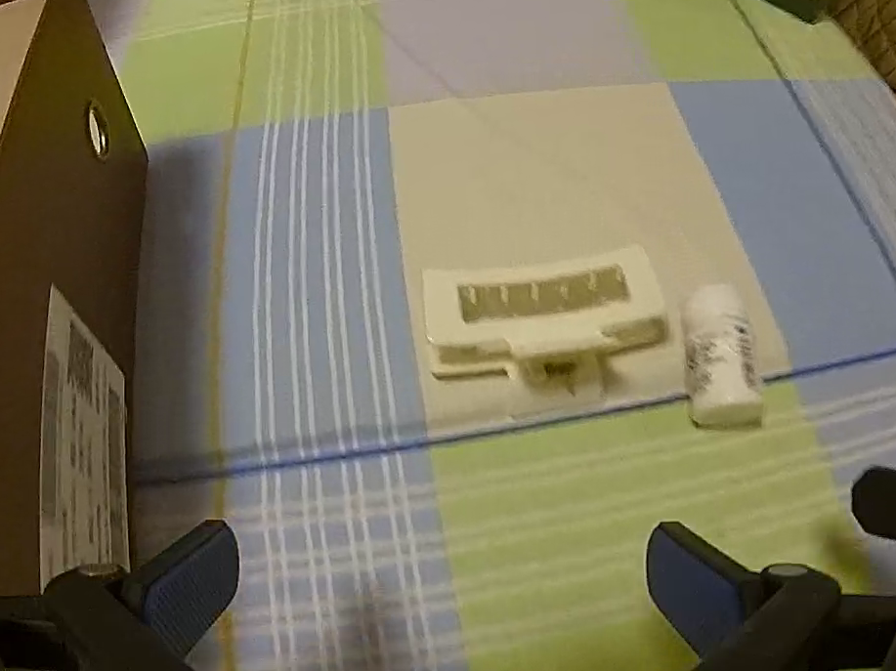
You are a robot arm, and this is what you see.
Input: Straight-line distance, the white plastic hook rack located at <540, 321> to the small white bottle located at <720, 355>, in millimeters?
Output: roughly 65 mm
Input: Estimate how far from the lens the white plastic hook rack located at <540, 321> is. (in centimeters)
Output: Roughly 25.0 cm from the viewpoint.
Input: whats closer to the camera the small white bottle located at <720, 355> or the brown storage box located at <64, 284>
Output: The brown storage box.
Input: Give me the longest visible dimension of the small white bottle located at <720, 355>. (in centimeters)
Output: Roughly 5.3 cm.
